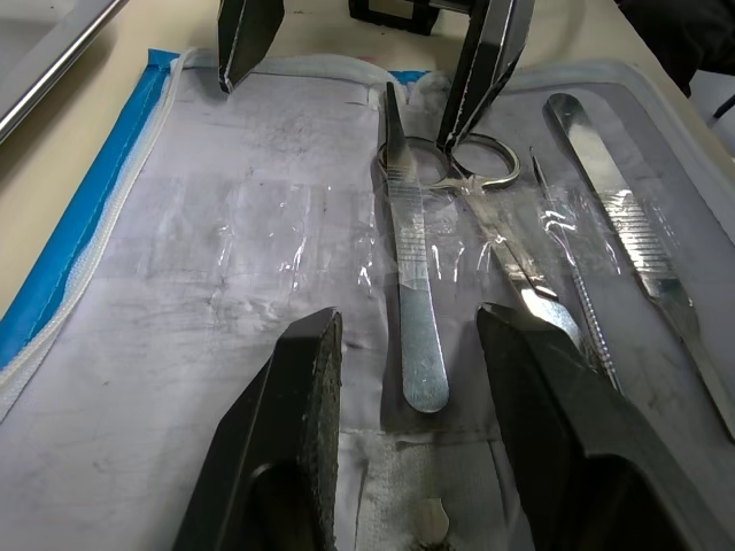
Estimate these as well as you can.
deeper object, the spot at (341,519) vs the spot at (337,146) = spot at (337,146)
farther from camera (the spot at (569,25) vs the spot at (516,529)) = spot at (569,25)
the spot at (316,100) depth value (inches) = 6.1
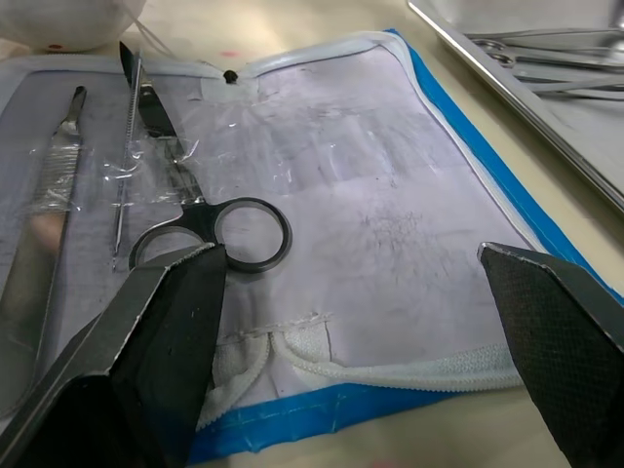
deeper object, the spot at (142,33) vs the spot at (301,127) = spot at (142,33)
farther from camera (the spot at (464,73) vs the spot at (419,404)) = spot at (464,73)
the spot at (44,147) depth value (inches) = 4.9
